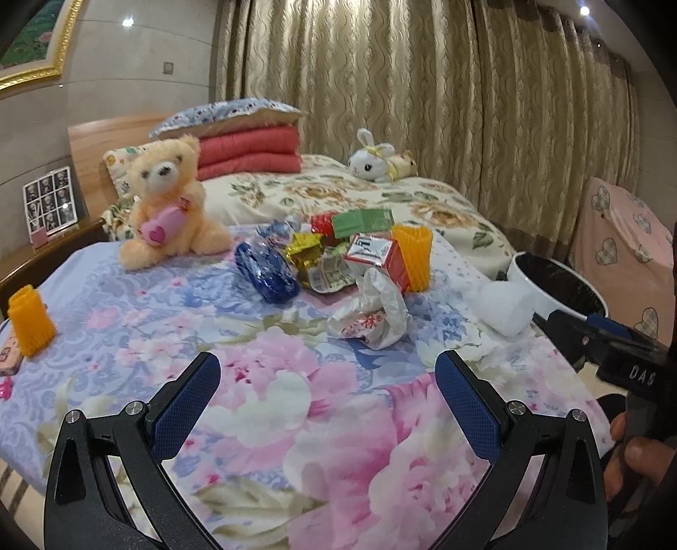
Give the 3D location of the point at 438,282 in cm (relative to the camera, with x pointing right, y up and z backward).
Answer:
(15.6, -0.6, -34.0)

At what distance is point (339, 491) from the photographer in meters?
0.120

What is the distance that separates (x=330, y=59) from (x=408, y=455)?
74.10 inches

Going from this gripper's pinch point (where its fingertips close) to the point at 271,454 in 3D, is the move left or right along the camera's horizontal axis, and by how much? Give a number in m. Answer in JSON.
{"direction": "left", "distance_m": 0.036}

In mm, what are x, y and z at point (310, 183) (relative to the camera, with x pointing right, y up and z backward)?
(-45, 273, -723)

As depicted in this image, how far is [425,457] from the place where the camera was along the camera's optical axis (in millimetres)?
135

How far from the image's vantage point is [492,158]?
4.225ft

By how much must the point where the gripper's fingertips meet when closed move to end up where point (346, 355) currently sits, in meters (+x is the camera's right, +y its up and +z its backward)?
(0.019, -0.034, -0.096)

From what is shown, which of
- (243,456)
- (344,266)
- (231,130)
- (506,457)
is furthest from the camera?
(231,130)

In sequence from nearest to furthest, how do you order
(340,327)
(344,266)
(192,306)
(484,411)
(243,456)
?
(484,411)
(243,456)
(340,327)
(192,306)
(344,266)

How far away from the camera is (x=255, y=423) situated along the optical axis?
16.2 cm

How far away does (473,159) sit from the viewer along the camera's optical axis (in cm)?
130.8

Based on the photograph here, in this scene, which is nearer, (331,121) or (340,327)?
(340,327)

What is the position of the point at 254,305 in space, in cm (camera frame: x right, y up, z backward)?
(-8.1, -3.0, -28.8)

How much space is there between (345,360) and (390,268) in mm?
94

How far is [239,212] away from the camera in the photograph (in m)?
0.655

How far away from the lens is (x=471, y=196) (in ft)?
4.680

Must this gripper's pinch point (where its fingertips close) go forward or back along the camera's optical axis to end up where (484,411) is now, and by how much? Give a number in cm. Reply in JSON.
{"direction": "back", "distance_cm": 6.6}

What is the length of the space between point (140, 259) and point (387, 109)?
62.67 inches

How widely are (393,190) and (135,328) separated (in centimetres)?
72.6

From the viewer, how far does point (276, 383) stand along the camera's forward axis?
0.196 meters

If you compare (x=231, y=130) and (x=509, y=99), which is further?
(x=509, y=99)

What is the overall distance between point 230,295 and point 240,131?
80.9 centimetres

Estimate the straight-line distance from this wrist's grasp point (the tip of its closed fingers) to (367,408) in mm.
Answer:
83

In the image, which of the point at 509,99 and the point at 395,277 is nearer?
the point at 395,277

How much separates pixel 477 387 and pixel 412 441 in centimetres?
10.4

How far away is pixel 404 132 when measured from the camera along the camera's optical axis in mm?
1345
